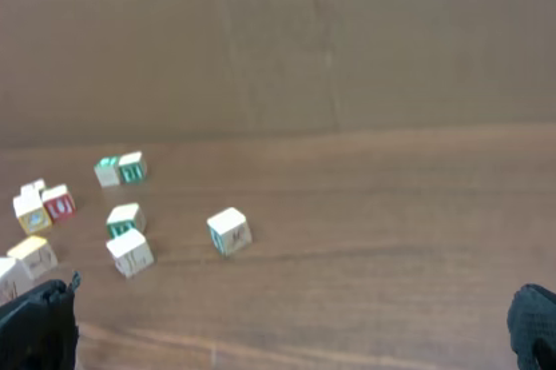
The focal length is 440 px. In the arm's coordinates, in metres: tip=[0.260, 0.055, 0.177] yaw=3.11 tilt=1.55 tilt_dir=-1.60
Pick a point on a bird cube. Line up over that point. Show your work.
Bird cube: pixel (229, 223)
Going straight down, the gripper lands: below the image
Offset right in the image ≈ -0.103 m
Offset up in the image ≈ 0.275 m
Image right, in the arm's axes = (cos(yaw), sin(yaw)) = (cos(3.11), sin(3.11)) = (-1.000, 0.032)
Image up, in the arm's axes = (-sin(yaw), cos(yaw)) = (-0.032, -1.000)
Move = offset right · image right + offset up · image up = -0.103 · (-1.000, 0.032) + 0.275 · (-0.032, -1.000) = (0.094, -0.278) m
Goal = tip + move = (0.260, 0.055) + (0.094, -0.278) = (0.354, -0.223) m
Length of the move = √(0.094² + (-0.278)²) = 0.293 m
Already lined up (within 0.02 m)? 0.293 ≥ 0.02, so no
